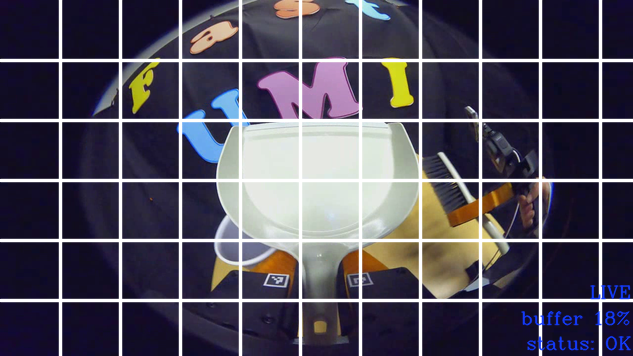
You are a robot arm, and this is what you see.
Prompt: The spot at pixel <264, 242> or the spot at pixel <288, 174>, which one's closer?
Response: the spot at pixel <264, 242>

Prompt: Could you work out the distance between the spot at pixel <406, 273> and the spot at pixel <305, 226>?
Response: 9.3 centimetres

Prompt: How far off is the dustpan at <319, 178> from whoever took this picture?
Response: 14.3 centimetres

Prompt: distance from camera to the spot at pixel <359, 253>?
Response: 10.5 centimetres

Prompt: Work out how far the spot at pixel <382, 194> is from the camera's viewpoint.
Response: 13.7 centimetres

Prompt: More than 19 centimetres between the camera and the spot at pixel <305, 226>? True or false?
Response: false

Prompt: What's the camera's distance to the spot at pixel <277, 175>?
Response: 14.4 centimetres

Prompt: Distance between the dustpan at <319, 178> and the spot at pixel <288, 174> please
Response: 2.9 centimetres

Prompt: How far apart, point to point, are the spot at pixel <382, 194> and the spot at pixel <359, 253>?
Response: 6.5 centimetres

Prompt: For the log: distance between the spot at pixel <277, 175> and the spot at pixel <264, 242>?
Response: 6.9 centimetres

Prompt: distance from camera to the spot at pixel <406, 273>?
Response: 6.3 centimetres

